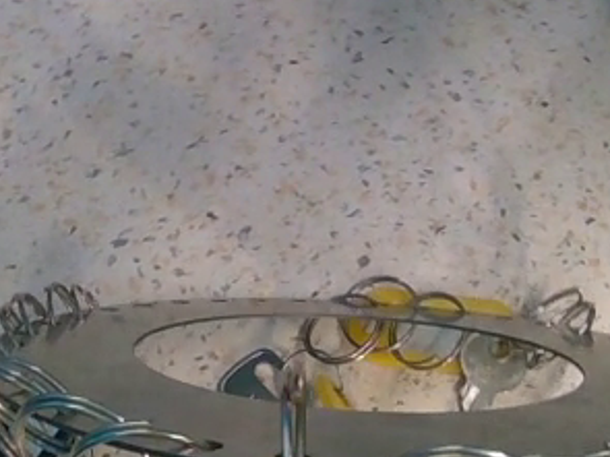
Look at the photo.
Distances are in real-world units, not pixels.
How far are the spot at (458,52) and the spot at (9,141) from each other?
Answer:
150 millimetres.
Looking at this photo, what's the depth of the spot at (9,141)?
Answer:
262 millimetres.
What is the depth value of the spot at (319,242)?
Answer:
240 millimetres.
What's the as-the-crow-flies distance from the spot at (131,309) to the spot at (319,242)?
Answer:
59 millimetres.
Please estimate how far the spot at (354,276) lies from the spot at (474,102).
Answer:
69 millimetres.
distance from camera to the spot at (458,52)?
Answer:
262 millimetres.
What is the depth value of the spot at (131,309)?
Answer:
235 millimetres.
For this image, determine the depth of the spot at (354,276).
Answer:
236 millimetres.
